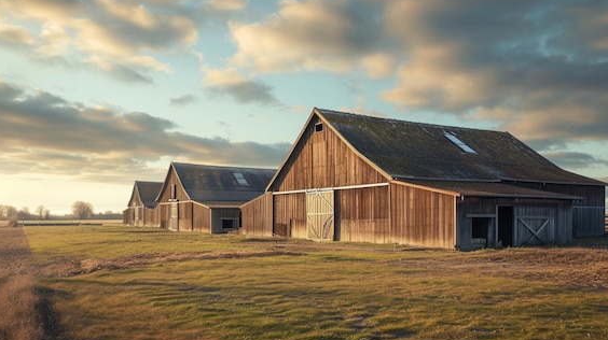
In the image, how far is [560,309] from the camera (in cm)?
1261

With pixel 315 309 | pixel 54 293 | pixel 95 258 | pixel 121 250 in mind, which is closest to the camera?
pixel 315 309

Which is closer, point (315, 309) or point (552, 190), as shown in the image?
point (315, 309)

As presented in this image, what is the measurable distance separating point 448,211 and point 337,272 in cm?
1188

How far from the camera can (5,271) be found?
20610mm

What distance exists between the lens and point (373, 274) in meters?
19.3

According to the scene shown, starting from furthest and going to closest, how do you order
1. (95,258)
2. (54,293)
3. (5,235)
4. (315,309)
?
(5,235)
(95,258)
(54,293)
(315,309)

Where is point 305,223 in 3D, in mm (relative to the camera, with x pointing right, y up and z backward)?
(137, -4365, -43353)

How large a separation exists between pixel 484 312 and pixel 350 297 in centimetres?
378

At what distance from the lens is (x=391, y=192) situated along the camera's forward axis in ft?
112

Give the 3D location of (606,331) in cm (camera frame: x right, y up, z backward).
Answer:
(614, -329, -1061)

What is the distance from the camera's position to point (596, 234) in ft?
144

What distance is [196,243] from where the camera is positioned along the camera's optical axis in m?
40.1

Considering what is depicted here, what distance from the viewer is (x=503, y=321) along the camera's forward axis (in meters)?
11.6

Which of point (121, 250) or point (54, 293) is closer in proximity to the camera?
point (54, 293)

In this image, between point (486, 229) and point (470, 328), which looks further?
point (486, 229)

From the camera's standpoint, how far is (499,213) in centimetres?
3507

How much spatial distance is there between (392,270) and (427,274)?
183 centimetres

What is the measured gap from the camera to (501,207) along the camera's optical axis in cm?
3228

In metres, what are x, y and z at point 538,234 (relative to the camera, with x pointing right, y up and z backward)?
(14.41, -3.94, -32.25)

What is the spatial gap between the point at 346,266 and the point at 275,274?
3733mm

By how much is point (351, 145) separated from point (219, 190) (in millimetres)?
35293

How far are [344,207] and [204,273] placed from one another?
19.3 m
